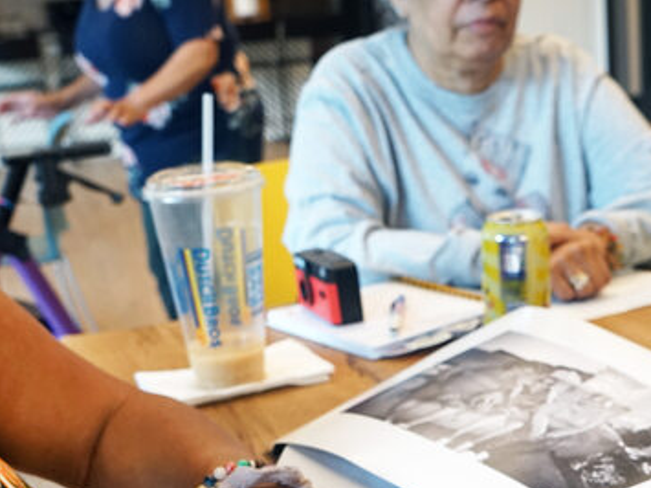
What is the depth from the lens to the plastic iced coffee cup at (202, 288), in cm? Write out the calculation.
Opposite edges: (200, 166), (206, 389)
Real span across the line of sight ≈ 23.1 cm
Span in the image = sqrt((206 - 200)^2 + (389 - 166)^2) = 223 px
Focal length ≈ 1100 px
Depth = focal length * real span / span in the image = 1100 * 23.1 / 223 = 113.9 cm
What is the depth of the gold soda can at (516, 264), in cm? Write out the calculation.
Opposite edges: (510, 209), (512, 311)
Real span across the line of sight ≈ 11.7 cm
Span in the image = sqrt((512 - 510)^2 + (311 - 209)^2) = 102 px
Depth = focal length * real span / span in the image = 1100 * 11.7 / 102 = 126.2 cm
